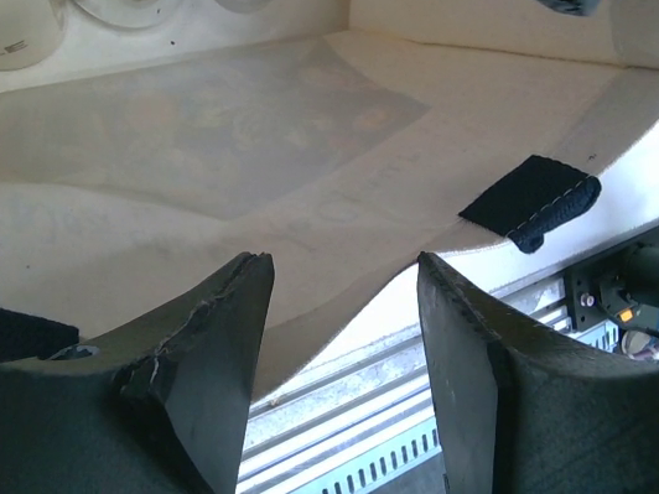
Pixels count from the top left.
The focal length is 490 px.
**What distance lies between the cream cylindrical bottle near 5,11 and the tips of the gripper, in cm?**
around 15.5 centimetres

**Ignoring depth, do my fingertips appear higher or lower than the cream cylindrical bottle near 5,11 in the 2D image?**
lower

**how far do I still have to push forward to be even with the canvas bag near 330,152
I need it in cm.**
around 9.3 centimetres

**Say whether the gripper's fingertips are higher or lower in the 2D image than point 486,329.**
higher

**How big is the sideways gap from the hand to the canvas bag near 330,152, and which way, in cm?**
left by 0.6 centimetres

